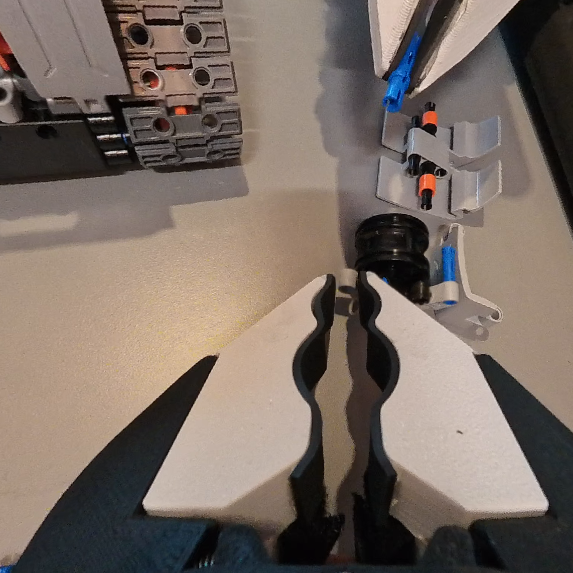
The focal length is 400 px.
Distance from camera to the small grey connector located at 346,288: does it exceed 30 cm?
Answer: Nope.
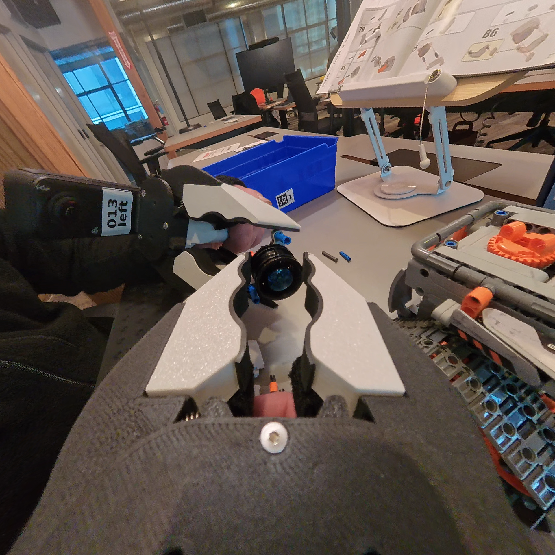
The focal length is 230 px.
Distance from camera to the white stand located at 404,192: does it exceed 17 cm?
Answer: Yep.
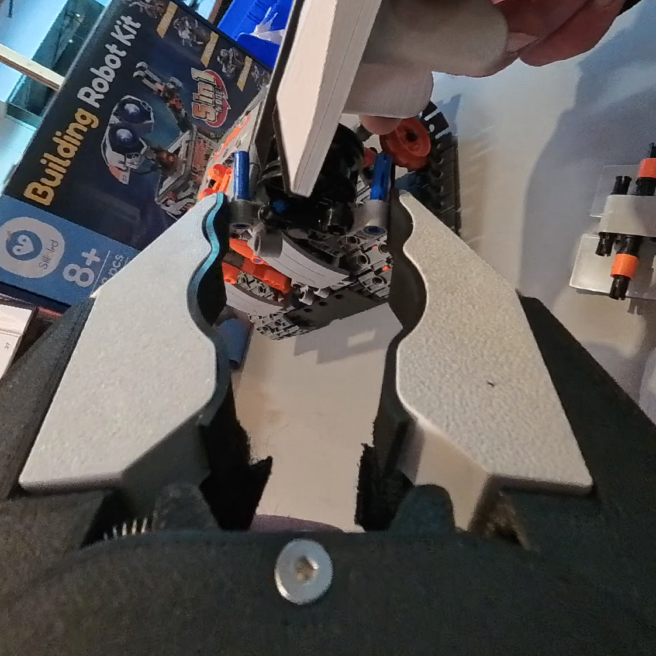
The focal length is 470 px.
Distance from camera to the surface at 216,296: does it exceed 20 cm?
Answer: Nope.
